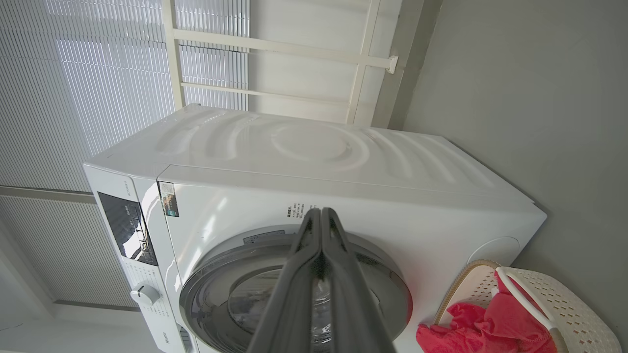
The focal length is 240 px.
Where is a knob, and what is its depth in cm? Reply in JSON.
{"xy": [144, 294], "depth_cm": 48.6}
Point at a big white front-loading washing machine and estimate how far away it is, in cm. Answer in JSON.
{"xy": [210, 183], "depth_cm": 38.2}
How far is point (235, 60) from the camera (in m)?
1.111
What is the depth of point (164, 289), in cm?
49.9
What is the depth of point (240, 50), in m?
1.089
